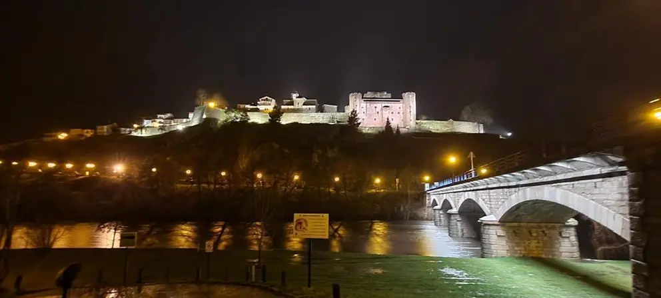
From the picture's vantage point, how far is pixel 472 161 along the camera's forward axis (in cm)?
4197

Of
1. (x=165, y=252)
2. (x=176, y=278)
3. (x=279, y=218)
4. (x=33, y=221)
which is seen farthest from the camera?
(x=279, y=218)

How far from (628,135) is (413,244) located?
109 ft

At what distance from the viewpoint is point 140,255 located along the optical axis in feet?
83.5

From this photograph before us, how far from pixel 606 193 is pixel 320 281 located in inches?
464

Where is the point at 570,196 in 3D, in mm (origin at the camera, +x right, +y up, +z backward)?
(10184, -2011, -16062)

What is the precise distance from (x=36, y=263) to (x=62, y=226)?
39.3 meters

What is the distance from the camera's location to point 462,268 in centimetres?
2142

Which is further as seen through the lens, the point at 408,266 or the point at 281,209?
the point at 281,209

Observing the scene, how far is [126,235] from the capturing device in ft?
52.9

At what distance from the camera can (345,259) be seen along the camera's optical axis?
82.2 feet

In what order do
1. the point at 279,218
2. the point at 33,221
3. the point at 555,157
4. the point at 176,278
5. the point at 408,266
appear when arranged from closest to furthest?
1. the point at 555,157
2. the point at 176,278
3. the point at 408,266
4. the point at 33,221
5. the point at 279,218

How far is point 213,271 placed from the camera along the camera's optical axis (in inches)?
795

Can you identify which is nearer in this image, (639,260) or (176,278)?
(639,260)

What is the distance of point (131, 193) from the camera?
78688mm

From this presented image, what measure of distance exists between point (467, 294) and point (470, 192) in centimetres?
2314

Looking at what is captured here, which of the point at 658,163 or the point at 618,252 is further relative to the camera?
the point at 618,252

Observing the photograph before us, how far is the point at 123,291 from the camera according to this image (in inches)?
593

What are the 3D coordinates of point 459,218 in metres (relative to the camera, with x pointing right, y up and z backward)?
(16.31, -8.76, -47.78)

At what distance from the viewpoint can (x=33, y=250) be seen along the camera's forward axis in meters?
26.5

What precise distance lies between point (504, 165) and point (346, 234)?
31.0 meters

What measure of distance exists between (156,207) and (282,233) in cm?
3711

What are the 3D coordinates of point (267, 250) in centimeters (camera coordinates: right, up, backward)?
(-492, -792, -2955)
